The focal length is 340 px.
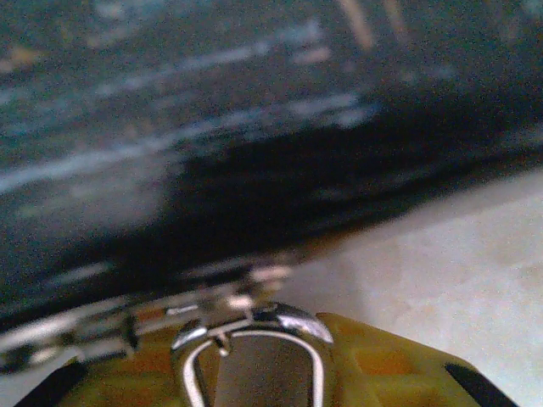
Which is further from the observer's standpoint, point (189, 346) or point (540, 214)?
point (540, 214)

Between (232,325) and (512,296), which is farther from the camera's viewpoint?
(512,296)

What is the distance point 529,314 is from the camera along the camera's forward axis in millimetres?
94

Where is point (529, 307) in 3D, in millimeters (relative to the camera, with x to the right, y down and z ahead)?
(75, 29, 94)

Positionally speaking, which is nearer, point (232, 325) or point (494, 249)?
point (232, 325)

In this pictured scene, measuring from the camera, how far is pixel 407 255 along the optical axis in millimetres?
99

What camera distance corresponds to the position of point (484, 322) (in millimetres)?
94

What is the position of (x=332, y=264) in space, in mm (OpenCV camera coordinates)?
(20, 17, 99)

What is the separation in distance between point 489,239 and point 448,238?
0.040 feet

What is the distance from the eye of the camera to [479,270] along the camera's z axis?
0.318ft

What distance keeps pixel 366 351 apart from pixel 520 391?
2.15 inches

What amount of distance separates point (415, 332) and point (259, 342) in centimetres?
4.4

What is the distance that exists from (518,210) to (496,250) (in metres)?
0.01

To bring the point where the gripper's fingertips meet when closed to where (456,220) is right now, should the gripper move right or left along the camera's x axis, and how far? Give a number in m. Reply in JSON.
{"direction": "right", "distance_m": 0.057}

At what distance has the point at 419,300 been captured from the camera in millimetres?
96

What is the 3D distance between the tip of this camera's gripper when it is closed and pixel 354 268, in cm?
3.0

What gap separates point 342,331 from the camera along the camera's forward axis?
0.08m

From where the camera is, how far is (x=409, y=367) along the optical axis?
63 mm

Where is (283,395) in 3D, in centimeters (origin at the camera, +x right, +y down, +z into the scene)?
(0.5, 5.2, 9.1)

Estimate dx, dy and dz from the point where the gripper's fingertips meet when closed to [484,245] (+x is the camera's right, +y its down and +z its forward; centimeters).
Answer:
(6.4, -2.3, 0.5)

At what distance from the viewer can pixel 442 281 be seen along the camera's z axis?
0.10m

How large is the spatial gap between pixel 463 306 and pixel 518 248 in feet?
0.08

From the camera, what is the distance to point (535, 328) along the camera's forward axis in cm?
9.3
